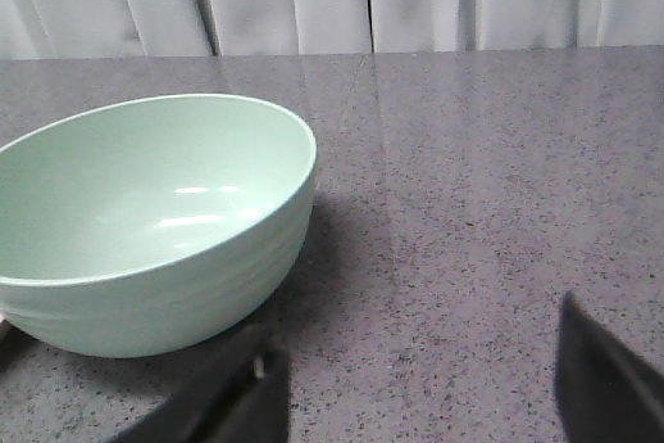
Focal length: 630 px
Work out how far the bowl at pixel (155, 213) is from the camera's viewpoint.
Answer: Approx. 0.444 metres.
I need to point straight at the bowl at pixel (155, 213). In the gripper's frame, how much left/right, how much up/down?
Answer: Left by 0.181 metres / down by 0.098 metres.
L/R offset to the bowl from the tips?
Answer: Left by 0.181 metres.
